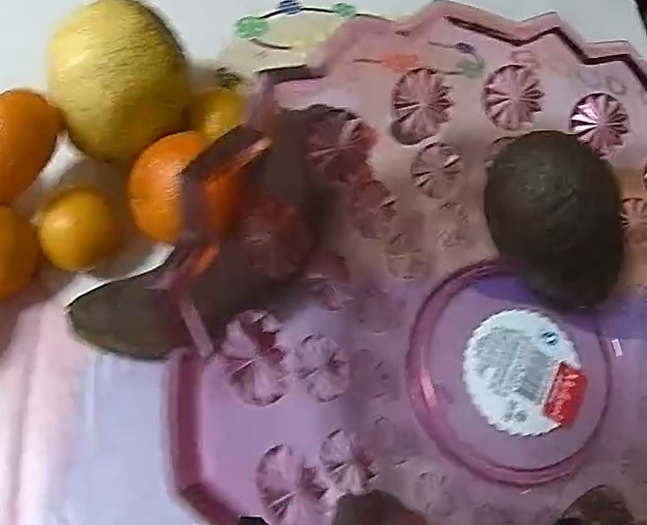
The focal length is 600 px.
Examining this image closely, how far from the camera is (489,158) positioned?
0.249 meters

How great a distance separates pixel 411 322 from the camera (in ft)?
0.787

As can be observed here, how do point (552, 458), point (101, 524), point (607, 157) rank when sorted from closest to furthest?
point (101, 524) < point (552, 458) < point (607, 157)

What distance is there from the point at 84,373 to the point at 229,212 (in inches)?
3.64

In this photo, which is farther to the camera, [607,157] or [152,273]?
[607,157]

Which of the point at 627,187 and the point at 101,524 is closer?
the point at 101,524

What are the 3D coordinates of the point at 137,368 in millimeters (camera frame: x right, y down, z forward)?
(-73, 38, 222)

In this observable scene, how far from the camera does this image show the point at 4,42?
0.281 metres

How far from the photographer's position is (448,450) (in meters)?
0.220

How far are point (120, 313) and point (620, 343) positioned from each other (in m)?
0.214

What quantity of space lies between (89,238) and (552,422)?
201 millimetres

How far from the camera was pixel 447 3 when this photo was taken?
21.9cm

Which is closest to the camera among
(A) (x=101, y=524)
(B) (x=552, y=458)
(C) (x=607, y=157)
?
(A) (x=101, y=524)

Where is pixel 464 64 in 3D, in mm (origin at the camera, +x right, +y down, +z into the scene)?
(54, -83, 231)

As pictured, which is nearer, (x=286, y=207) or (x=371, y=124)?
(x=286, y=207)

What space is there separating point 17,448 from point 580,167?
23.6 cm

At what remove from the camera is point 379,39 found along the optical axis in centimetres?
21.2

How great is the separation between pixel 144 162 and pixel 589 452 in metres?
0.217

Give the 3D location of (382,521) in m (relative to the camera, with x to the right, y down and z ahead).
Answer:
(0.019, 0.086, 0.184)

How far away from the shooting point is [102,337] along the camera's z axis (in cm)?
20.9

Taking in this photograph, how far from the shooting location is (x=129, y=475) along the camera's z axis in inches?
8.07

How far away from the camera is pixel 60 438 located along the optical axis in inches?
8.15

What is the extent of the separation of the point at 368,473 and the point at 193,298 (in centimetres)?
8.7
